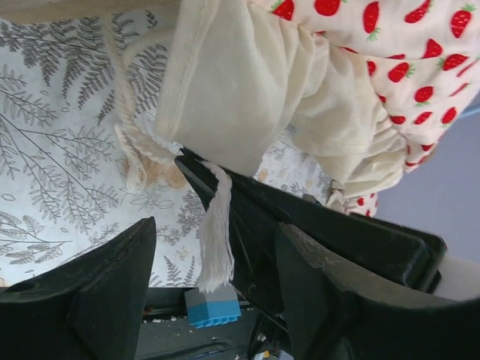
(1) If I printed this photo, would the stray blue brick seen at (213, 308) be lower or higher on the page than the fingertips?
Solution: Lower.
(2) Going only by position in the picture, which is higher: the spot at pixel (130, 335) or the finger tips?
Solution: The finger tips.
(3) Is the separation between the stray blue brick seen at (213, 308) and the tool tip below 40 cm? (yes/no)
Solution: Yes.
